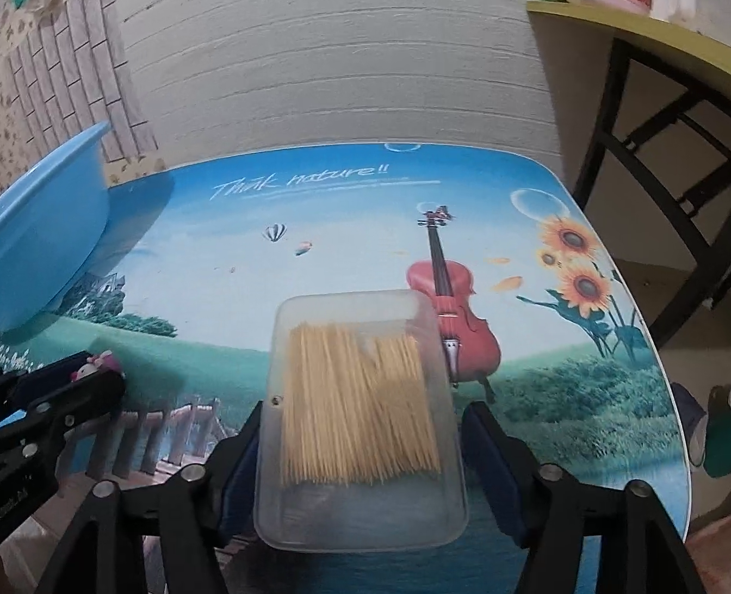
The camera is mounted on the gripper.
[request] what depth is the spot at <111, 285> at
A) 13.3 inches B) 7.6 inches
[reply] B
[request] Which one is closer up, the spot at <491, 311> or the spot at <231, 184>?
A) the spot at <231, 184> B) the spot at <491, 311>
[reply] B
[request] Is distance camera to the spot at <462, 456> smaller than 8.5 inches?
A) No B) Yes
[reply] B
